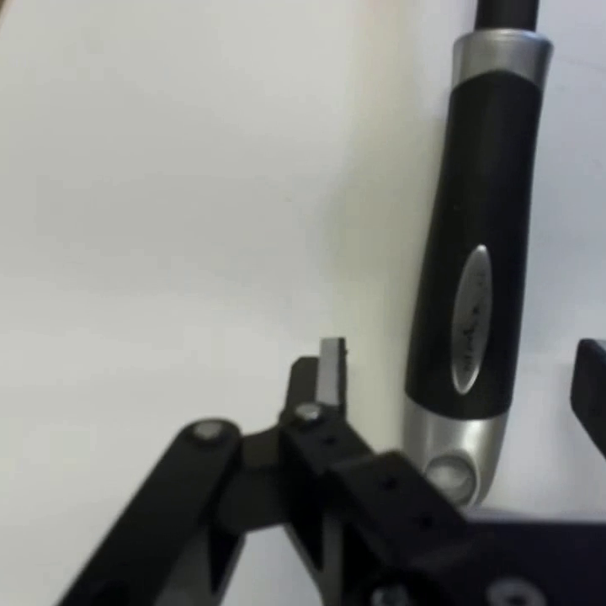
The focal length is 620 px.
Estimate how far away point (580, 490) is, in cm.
18.8
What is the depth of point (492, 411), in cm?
16.5
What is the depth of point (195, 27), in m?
0.193
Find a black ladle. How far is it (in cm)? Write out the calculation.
Pixel: (485, 203)
Edge pixels: (426, 245), (527, 257)
Apparent size = √((527 - 426)² + (257 - 245)²) = 102 px
Actual size ≈ 2.7 cm
Distance from the camera = focal length × actual size / apparent size = 620 × 2.7 / 102 = 16.4 cm
